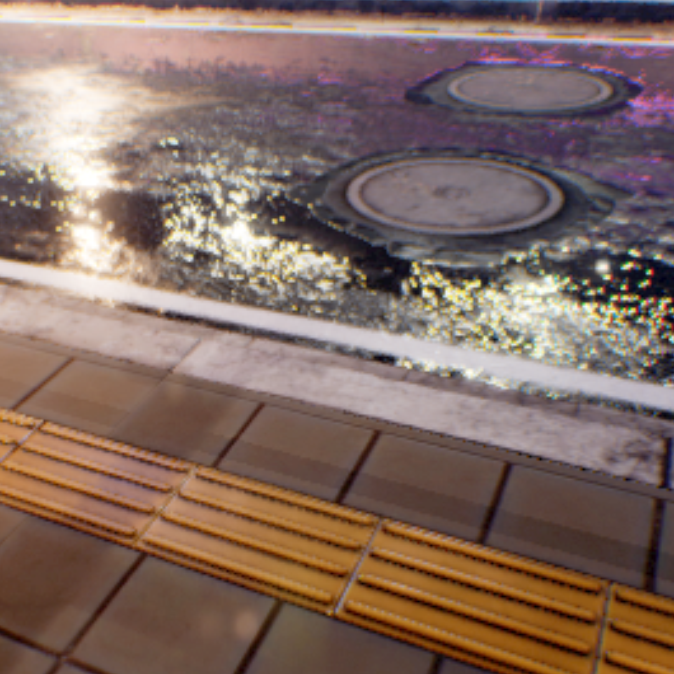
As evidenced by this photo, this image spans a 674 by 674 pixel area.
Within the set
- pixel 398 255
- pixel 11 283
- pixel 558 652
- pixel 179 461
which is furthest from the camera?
pixel 398 255

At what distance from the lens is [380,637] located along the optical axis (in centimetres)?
165

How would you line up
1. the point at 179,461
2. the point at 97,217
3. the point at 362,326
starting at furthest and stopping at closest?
1. the point at 97,217
2. the point at 362,326
3. the point at 179,461

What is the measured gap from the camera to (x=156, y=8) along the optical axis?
892 centimetres

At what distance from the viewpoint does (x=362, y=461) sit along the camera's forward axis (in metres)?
2.15

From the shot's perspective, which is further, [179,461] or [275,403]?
[275,403]

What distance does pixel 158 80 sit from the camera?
6.55 m

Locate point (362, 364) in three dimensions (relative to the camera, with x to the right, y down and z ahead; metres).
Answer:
(0.07, 0.11, 2.94)

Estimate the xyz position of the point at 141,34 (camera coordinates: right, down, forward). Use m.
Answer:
(-1.96, -2.90, 8.11)

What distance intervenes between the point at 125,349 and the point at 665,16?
6.49 metres

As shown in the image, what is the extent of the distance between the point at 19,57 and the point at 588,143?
5.08m

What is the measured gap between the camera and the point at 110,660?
1.54 metres

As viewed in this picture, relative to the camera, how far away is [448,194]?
4.41 meters

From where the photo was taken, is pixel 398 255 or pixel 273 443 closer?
pixel 273 443

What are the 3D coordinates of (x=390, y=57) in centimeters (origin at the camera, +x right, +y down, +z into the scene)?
(36, -220, 704)

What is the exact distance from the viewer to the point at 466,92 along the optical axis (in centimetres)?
607

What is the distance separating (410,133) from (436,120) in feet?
1.00

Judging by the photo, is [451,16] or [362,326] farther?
[451,16]

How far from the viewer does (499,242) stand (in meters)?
3.90

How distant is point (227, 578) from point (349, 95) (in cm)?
485

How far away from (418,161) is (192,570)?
349 centimetres

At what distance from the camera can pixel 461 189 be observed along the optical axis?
4.47 metres

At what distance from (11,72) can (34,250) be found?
151 inches
